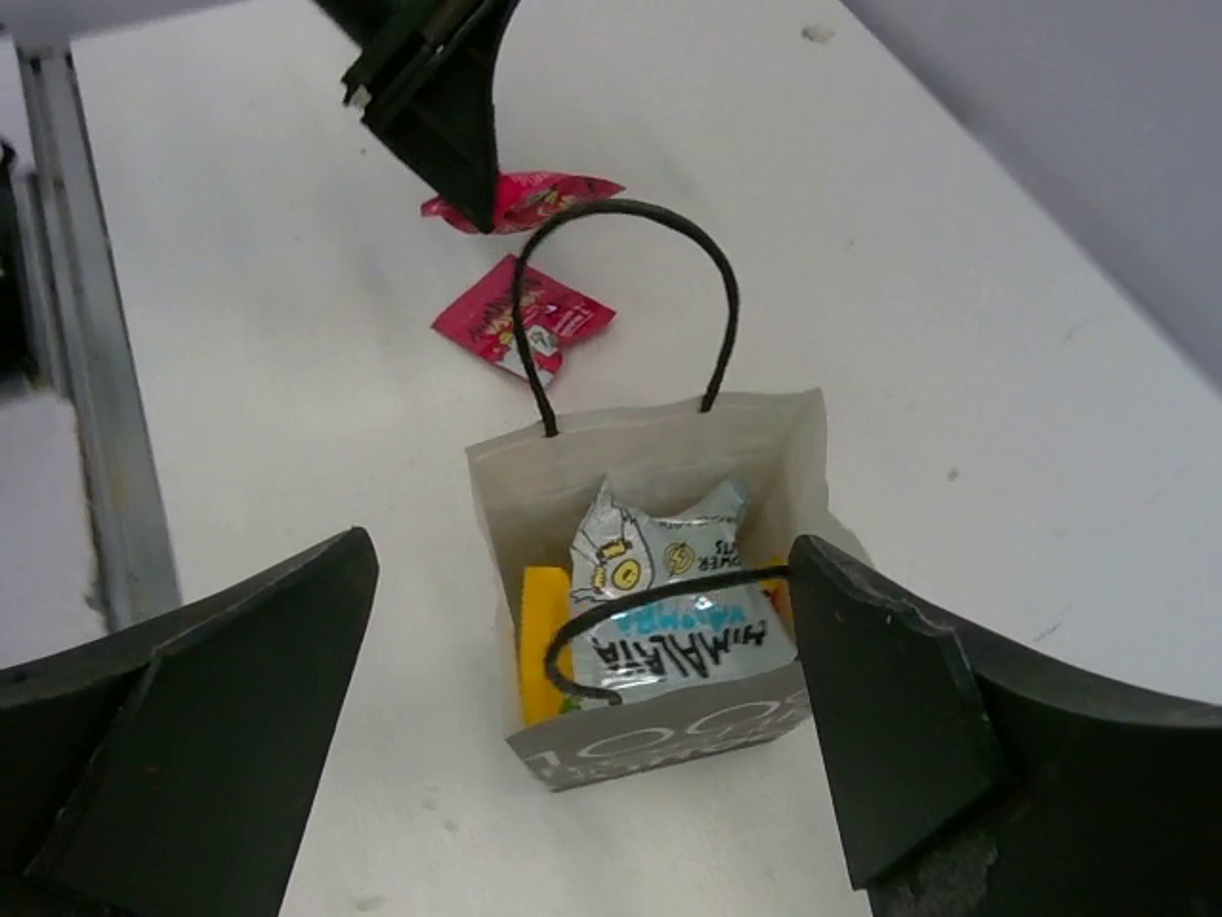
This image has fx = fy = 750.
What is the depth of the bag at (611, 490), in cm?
27.5
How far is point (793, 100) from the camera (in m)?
0.666
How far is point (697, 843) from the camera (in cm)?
39.3
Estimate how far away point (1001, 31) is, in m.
0.601
